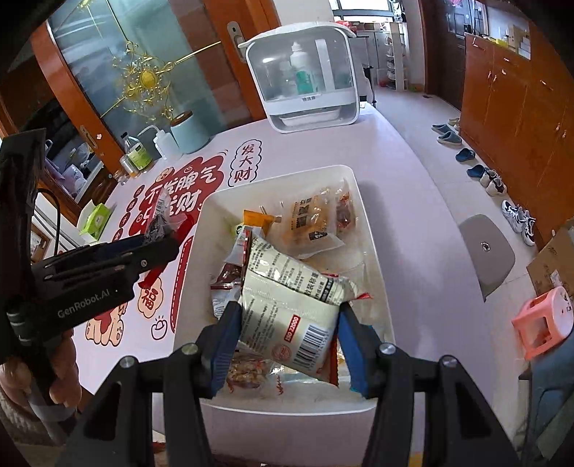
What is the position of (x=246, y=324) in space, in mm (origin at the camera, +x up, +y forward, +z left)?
(-48, 110, 22)

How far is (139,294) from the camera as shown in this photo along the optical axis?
1.274 feet

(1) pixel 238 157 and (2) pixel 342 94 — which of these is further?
(1) pixel 238 157

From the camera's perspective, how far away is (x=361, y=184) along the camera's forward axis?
0.40 meters

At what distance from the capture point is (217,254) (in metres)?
0.35

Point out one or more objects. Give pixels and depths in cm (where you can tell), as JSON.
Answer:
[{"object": "white snack bag", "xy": [287, 301], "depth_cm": 10.9}, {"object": "white bin", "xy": [367, 255]}]

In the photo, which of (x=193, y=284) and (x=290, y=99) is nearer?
(x=193, y=284)

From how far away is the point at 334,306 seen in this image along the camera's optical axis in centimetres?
10.5

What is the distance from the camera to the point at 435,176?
1267mm

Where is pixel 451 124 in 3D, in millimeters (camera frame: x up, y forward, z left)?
(1130, 1568, -1637)

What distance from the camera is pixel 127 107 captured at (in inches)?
23.87

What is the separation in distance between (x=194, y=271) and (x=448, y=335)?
360 mm

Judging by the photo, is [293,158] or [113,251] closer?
[113,251]

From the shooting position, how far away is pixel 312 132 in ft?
1.82

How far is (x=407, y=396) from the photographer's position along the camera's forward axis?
0.04 m

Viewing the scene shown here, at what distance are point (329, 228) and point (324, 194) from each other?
2.34 inches

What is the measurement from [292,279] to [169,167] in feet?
2.47

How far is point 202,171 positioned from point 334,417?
63.7cm
